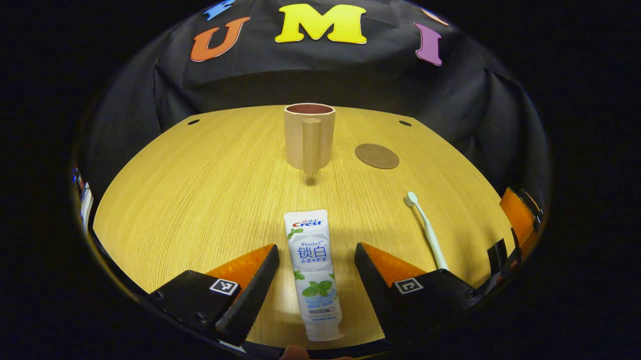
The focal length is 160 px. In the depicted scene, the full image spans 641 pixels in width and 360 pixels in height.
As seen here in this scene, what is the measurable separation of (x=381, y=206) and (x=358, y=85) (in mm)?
569

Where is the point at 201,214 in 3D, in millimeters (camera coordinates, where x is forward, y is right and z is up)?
(172, -161, -48)

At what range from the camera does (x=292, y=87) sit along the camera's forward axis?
0.511 metres

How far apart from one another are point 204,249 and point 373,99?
2.394 ft

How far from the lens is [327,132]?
0.224m

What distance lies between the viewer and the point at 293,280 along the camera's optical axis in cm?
13.1

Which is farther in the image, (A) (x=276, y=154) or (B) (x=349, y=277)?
(A) (x=276, y=154)

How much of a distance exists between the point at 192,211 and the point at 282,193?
5.51 inches

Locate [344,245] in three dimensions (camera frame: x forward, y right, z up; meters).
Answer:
(0.164, 0.028, -0.078)

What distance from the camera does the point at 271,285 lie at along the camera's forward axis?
123mm

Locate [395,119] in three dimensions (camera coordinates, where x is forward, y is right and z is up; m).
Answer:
(0.528, 0.300, 0.286)

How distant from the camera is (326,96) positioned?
0.555 metres

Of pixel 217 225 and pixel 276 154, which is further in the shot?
pixel 276 154

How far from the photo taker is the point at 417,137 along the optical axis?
16.69 inches

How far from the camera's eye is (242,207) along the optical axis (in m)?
0.192

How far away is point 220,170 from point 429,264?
1.173ft

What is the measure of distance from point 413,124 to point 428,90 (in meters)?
0.228

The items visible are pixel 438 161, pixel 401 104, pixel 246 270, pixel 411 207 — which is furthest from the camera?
pixel 401 104

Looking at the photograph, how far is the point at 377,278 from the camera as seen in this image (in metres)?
0.087

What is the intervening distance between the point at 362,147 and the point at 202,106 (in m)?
0.725

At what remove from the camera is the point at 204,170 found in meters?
0.239

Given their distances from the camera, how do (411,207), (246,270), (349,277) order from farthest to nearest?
(411,207) → (349,277) → (246,270)

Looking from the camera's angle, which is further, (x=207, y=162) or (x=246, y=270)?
(x=207, y=162)
